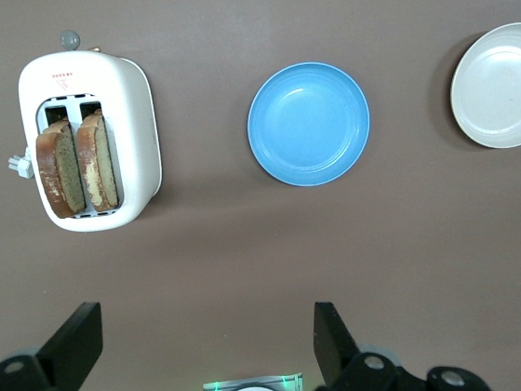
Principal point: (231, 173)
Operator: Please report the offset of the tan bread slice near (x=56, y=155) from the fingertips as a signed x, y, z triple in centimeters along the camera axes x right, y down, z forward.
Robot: -17.6, -8.1, 21.7
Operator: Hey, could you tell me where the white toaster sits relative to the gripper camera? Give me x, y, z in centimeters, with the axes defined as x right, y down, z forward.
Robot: -18.7, -10.3, 41.8
